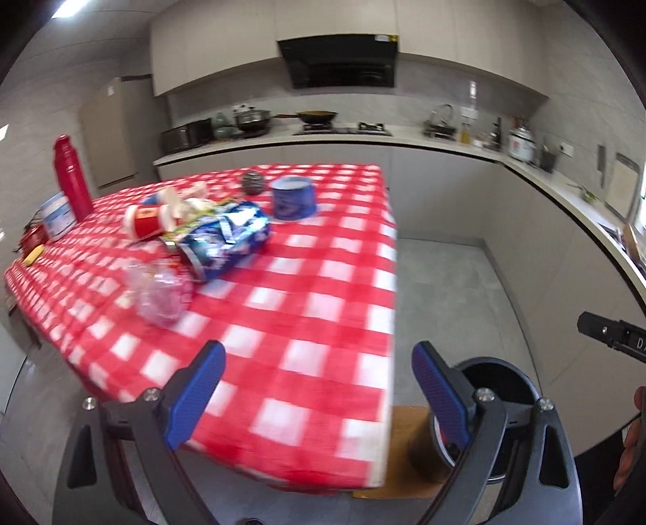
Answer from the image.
1. Guess how far point (428, 196) is from the lens. [feet]
~5.2 ft
2. Guess how far point (271, 464) is from the lens. [feet]
~0.4 ft
3. Guess how far point (345, 398) is from the lens. [feet]
~0.5 ft
4. Guess how far point (182, 216) is from the lens. [feet]
~1.2 ft
5. Guess how far point (485, 213) is from the lens. [feet]
~5.1 ft
